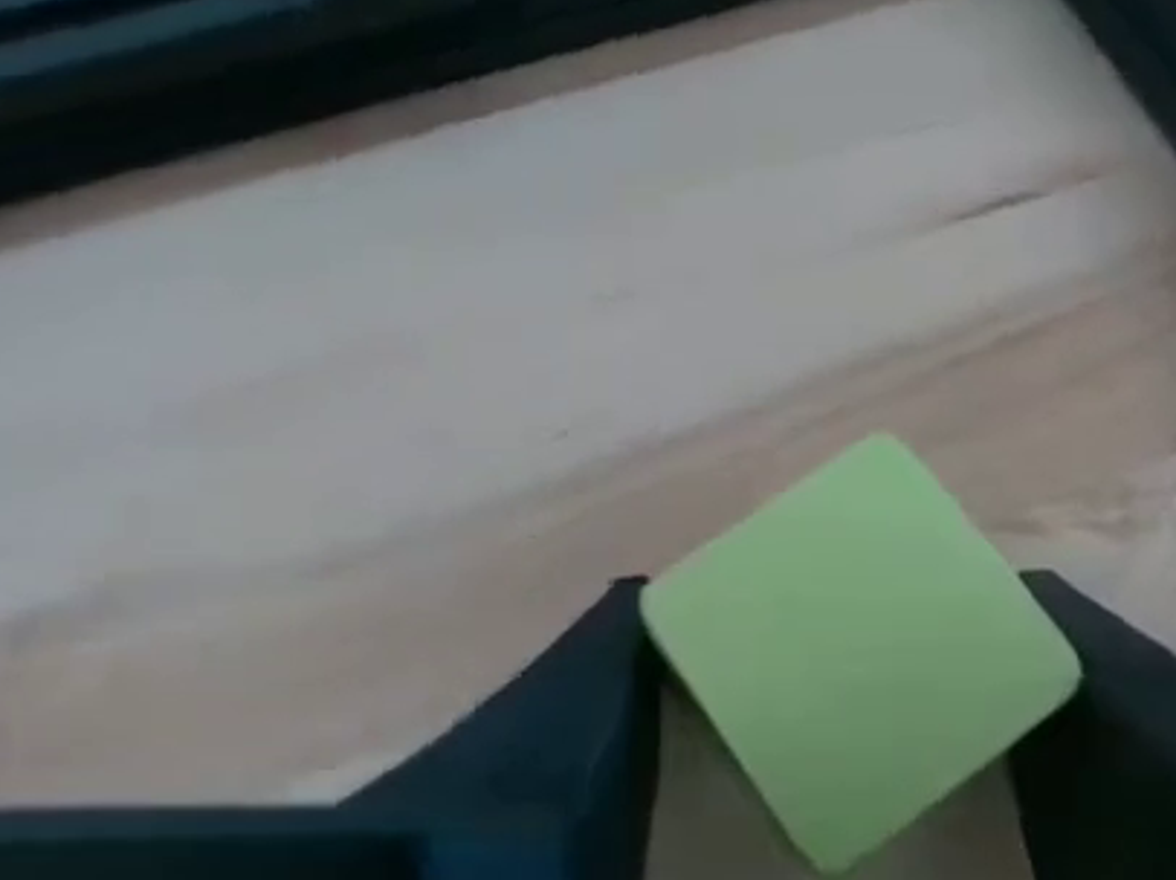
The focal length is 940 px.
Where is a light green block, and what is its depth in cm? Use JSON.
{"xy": [864, 646], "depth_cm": 7.8}
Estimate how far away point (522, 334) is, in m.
0.124
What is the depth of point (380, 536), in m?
0.114
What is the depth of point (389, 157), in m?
0.135
